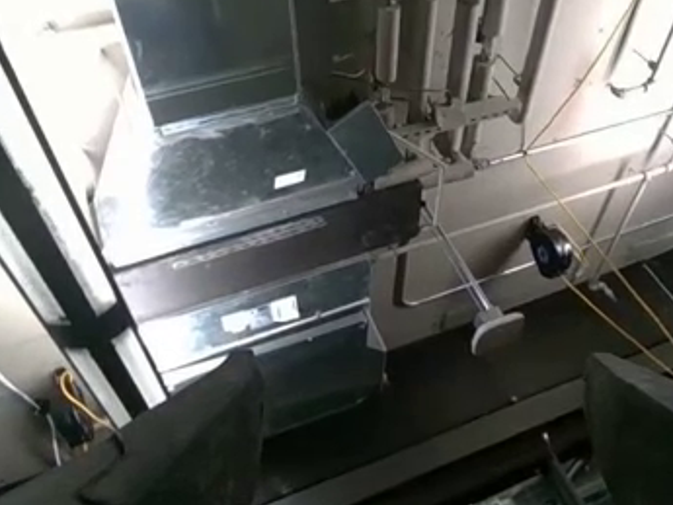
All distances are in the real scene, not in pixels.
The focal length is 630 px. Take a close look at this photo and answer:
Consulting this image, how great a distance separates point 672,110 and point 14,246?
311.0cm

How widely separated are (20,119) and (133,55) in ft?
1.24

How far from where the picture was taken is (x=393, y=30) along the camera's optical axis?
2.17 metres

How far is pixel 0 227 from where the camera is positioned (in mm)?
1387

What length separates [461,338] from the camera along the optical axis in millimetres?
3968

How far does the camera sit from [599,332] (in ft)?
13.19

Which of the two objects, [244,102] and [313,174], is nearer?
[244,102]

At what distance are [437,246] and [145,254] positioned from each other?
168.8cm

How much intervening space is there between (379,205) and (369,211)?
0.147 feet

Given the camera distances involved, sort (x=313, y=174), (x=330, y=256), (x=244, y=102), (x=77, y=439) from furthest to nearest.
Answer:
(x=77, y=439) > (x=330, y=256) > (x=313, y=174) > (x=244, y=102)

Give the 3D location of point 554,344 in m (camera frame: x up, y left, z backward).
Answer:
(-0.584, -1.398, -3.947)

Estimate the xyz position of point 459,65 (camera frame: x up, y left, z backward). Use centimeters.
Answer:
(71.0, -47.0, -238.9)

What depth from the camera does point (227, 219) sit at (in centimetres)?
223.5

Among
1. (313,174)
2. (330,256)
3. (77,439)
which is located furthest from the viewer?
(77,439)

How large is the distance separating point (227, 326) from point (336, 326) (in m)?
0.53

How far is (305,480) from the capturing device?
11.221 feet

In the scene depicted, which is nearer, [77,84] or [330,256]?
[77,84]

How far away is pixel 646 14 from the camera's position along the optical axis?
2.68 metres

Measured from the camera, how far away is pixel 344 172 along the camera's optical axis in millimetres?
2249

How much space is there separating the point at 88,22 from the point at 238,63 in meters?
0.53

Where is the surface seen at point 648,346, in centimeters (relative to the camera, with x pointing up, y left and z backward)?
(-62.3, -208.3, -407.5)

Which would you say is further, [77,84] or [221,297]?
[221,297]

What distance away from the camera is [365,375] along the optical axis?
341.0cm
